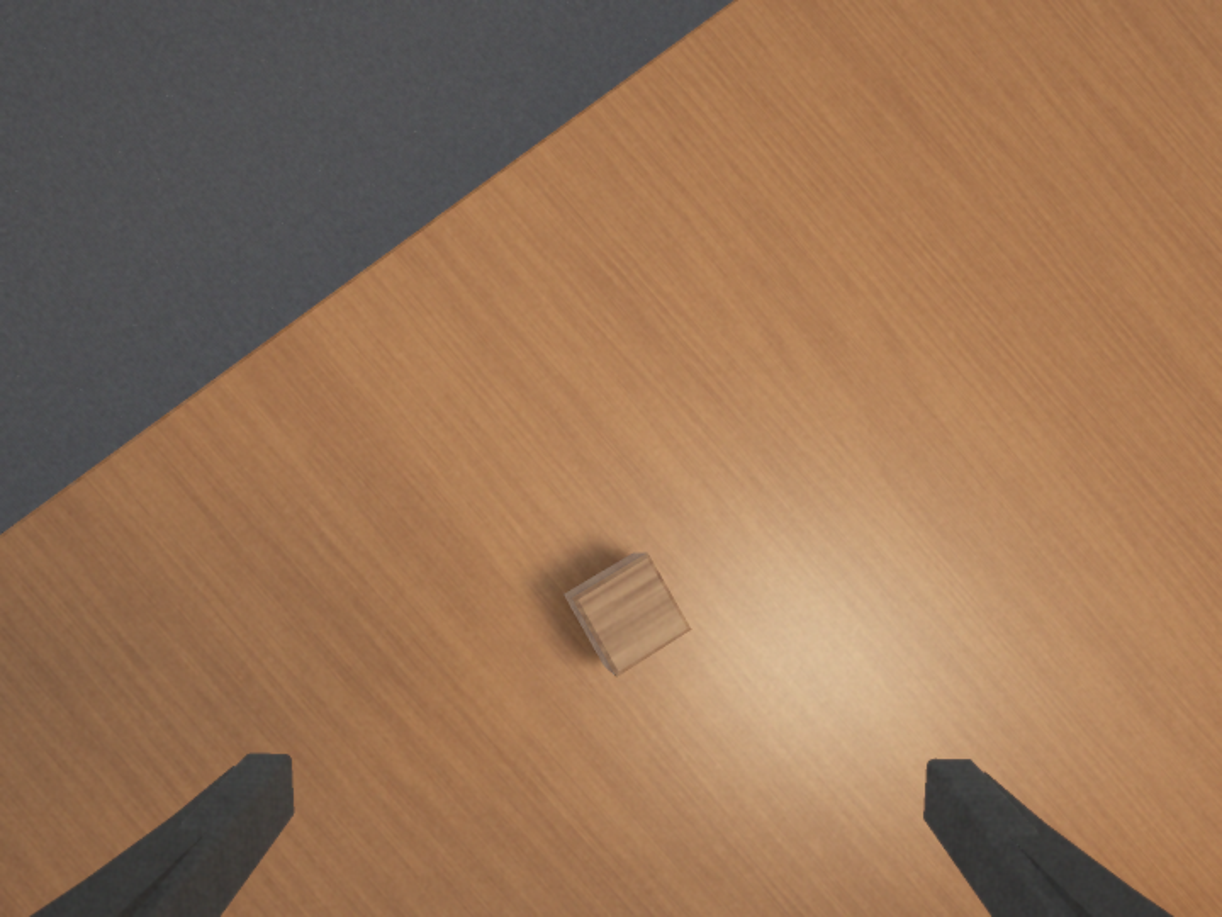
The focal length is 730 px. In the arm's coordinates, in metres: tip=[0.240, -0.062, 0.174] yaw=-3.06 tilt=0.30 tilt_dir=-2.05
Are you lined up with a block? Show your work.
Block: at (627, 612)
Spot straight below the gripper: (540, 658)
Gap right in the picture ≈ 0.027 m
Gap up in the picture ≈ 0.019 m
Picture right, in the arm's axes = (cos(yaw), sin(yaw)) = (cos(-3.06), sin(-3.06)) = (-0.997, -0.082)
Picture up, in the arm's axes = (-sin(yaw), cos(yaw)) = (0.082, -0.997)
Move = gap right * picture right + gap up * picture up = 0.027 * (-0.997, -0.082) + 0.019 * (0.082, -0.997) = (-0.025, -0.021) m
Goal = tip + move = (0.240, -0.062) + (-0.025, -0.021) = (0.215, -0.083) m
Distance to move = sqrt((-0.025)^2 + (-0.021)^2) = 0.033 m
Lined up (within 0.02 m)? 0.033 >= 0.02, so no
